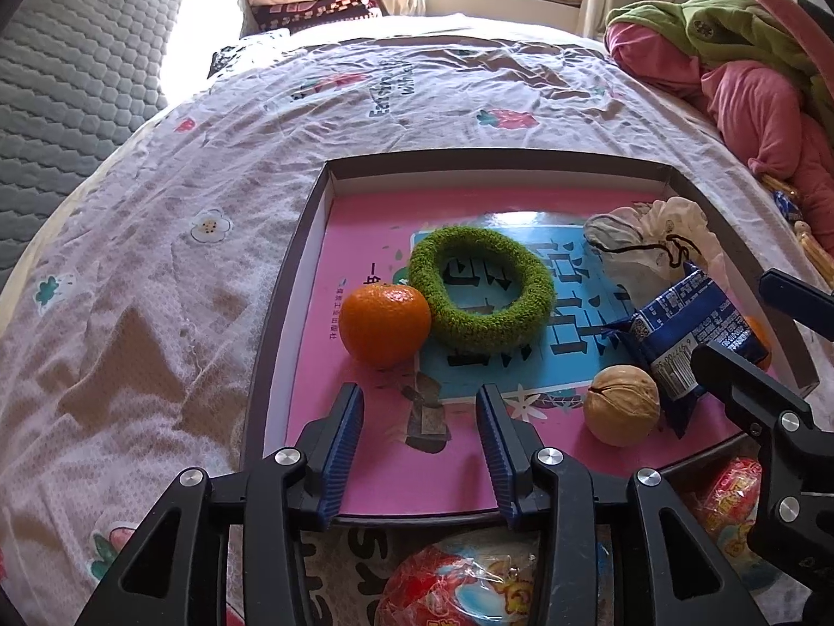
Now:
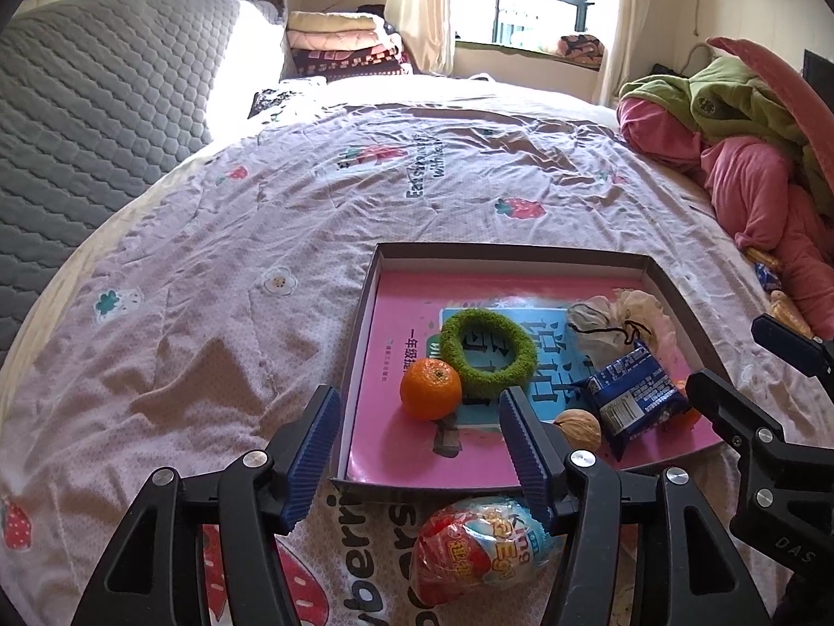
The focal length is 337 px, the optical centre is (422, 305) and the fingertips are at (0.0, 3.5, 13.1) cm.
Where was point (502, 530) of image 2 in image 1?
[521, 600]
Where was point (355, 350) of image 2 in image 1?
[285, 299]
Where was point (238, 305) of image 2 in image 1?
[158, 262]
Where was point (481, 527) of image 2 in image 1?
[483, 597]
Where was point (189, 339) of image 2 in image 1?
[112, 315]
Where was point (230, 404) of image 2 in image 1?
[151, 390]
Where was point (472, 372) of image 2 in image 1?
[457, 316]
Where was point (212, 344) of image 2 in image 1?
[127, 315]
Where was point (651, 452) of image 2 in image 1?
[716, 427]
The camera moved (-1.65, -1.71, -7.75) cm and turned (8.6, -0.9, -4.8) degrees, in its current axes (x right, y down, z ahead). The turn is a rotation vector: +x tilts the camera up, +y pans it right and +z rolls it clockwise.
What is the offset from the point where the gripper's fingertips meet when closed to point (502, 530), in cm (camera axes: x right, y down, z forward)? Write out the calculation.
Match in image 1: (521, 600)
Lens distortion: too large to triangulate
Depth by eye ≈ 12.3 cm
Right of the camera ≈ 3.5 cm
Down from the camera ≈ 10.0 cm
From the fingertips = (right, down, depth) − fingertips = (3.5, 10.0, 12.3) − (0.0, 3.5, 13.1) = (3.5, 6.5, -0.8) cm
Between the fingers? no
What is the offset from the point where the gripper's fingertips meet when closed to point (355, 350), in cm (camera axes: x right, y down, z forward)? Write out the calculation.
Match in image 1: (285, 299)
Lens distortion: small
Corrected for the turn = (285, 299) rotated by (-8.6, 0.9, 4.8) degrees = (289, 338)
Parallax in x = 289 − 355 = -66 px
Pixels from centre = 289 − 422 = -133 px
Depth = (focal length × move right − pixels from centre × move ahead) / parallax = (337 × (-1.65) − (-133) × (-7.75)) / (-66) = (-556.05 − 1030.75) / (-66) = -1586.8 / (-66) = 24.0 cm
Right of the camera = (x − centre x) × depth / focal length = (355 − 422) × 24.0 / 337 = -4.8 cm
Down from the camera = (y − centre y) × depth / focal length = (350 − 305) × 24.0 / 337 = 3.2 cm
From the fingertips = (right, down, depth) − fingertips = (-4.8, 3.2, 24.0) − (0.0, 3.5, 13.1) = (-4.8, -0.3, 10.9) cm
Between the fingers? no
